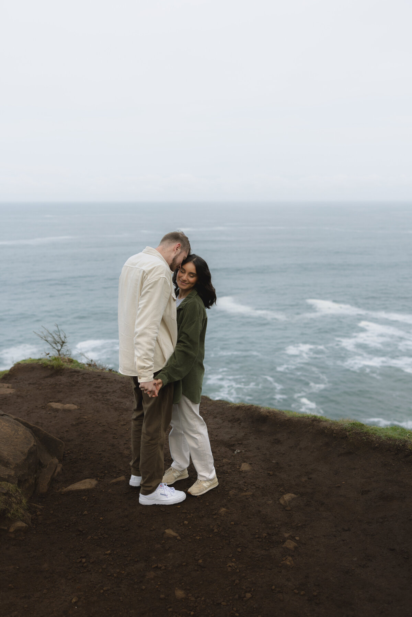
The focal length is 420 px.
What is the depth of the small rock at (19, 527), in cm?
397.3
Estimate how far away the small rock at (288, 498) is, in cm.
473.4
